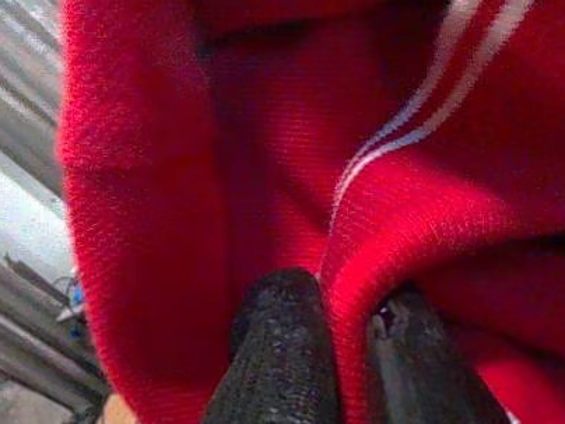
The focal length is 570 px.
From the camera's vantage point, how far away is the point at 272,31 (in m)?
0.10

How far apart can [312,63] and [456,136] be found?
0.03 metres

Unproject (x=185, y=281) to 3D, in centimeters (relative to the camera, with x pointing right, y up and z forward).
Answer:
(-1.6, -1.2, 9.4)

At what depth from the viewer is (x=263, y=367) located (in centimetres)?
6.6

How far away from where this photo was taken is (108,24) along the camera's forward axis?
3.17 inches

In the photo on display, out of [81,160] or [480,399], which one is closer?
[480,399]

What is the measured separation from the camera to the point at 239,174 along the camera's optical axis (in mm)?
109

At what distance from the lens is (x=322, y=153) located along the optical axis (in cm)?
10.4

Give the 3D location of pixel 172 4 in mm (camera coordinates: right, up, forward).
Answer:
(-16, 31, 86)

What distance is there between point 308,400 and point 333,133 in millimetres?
55

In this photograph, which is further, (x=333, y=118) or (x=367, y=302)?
(x=333, y=118)

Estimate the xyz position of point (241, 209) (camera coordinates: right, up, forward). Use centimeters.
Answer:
(-0.8, 0.0, 10.9)

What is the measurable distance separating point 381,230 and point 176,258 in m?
0.03

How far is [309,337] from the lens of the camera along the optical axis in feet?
0.23

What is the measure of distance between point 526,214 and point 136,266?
0.06 metres

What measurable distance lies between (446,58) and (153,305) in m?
0.06

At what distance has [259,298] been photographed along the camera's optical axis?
7.8 cm

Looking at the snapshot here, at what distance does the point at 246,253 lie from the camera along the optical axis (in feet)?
0.35

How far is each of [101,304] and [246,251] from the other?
0.03 m

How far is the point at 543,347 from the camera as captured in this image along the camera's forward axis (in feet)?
0.33

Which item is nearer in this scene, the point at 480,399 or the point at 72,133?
the point at 480,399
